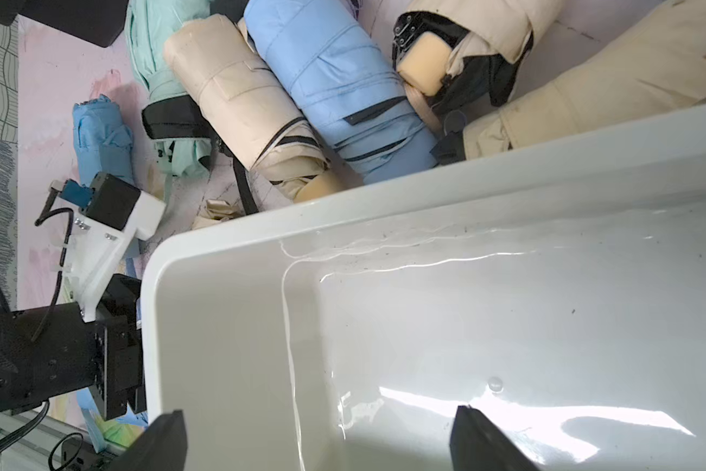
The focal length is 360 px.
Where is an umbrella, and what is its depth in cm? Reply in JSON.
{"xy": [328, 63], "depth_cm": 23.4}
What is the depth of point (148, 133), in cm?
35.0
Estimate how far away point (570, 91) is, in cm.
17.9
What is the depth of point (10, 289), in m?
0.61
